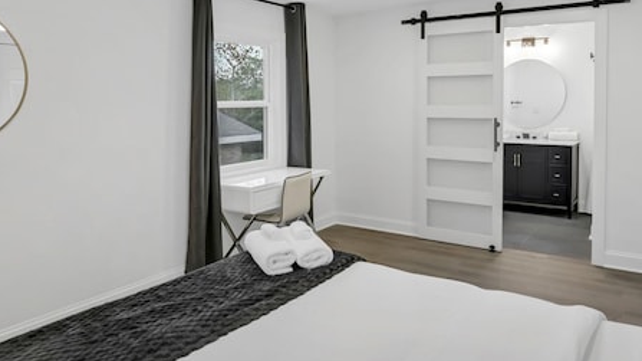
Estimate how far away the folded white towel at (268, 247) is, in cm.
235.4
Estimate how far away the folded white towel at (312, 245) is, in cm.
243.2
